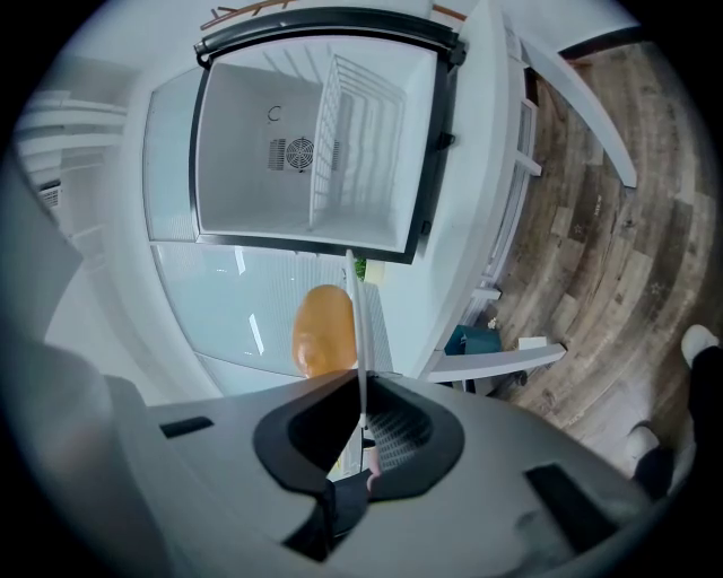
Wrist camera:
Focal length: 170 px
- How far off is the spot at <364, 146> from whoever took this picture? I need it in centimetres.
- About 36.9 centimetres.
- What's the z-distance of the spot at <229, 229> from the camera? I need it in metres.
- Approximately 0.273 metres.
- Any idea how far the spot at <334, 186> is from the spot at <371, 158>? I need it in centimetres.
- Looks like 12.2 centimetres.
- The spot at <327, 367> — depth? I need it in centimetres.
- 12.7 centimetres.
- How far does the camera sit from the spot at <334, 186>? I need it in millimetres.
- 420 millimetres, roughly.
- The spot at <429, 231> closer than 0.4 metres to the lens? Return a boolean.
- true
